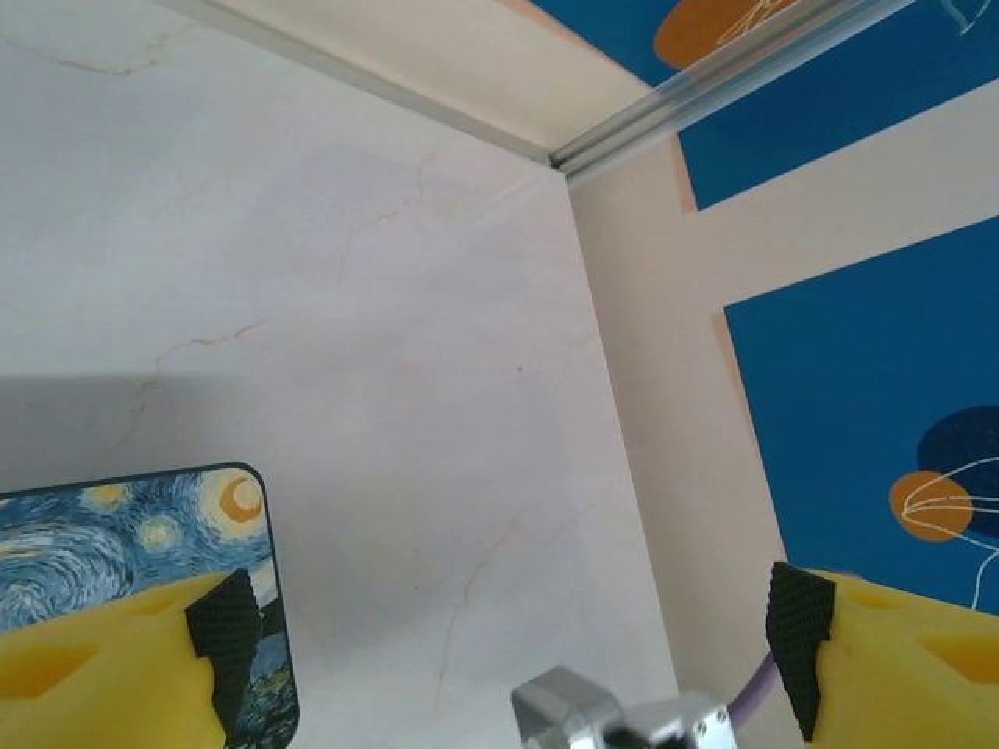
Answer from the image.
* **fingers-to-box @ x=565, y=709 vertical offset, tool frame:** Down 0.12 meters.
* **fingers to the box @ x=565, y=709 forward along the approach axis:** 0.07 meters.
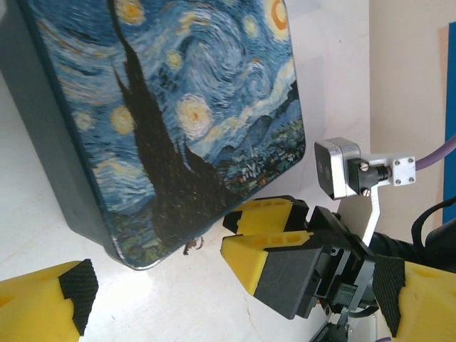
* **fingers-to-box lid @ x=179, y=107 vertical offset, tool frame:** Up 0.04 meters.
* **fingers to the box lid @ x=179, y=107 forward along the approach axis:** 0.06 meters.
